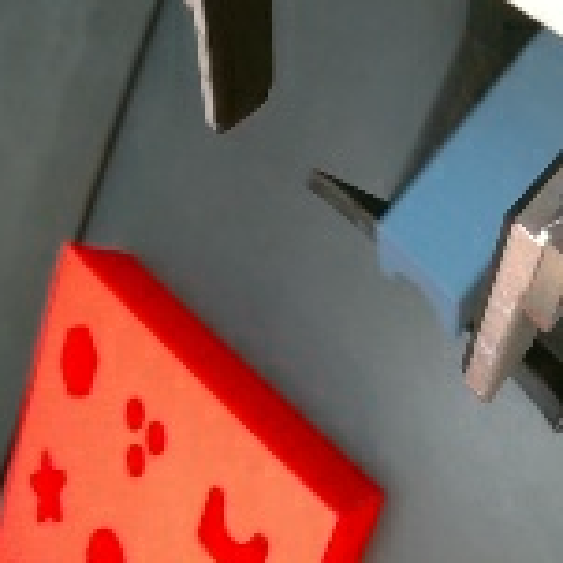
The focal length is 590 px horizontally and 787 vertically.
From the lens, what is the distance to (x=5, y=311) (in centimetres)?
45.5

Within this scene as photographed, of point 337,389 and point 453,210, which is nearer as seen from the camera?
point 453,210

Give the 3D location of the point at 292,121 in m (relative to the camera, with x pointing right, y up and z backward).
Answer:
(0.007, 0.068, -0.340)

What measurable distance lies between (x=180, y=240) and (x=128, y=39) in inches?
4.35

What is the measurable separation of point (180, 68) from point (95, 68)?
0.203 feet

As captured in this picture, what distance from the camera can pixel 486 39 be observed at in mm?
267

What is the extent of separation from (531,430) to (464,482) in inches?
1.46

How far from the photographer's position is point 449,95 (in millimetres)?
278

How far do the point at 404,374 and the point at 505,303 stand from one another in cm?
18.3

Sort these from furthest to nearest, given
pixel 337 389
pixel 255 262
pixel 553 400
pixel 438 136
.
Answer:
1. pixel 255 262
2. pixel 337 389
3. pixel 438 136
4. pixel 553 400

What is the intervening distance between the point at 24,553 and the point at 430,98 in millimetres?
337

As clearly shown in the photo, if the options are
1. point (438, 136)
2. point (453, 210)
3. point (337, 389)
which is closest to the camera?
point (453, 210)

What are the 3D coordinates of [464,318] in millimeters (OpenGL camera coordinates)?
(64, -10, -202)

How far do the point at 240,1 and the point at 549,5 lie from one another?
0.07 m

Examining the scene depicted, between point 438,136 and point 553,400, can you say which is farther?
point 438,136

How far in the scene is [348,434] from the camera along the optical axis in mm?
308

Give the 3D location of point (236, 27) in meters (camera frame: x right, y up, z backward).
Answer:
(-0.010, 0.043, -0.135)

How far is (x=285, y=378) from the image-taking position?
0.33 m

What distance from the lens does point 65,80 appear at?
16.17 inches

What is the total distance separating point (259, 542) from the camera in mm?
302

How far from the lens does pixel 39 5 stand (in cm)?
39.6

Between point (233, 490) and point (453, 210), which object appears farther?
point (233, 490)

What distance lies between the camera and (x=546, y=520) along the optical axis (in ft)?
0.81
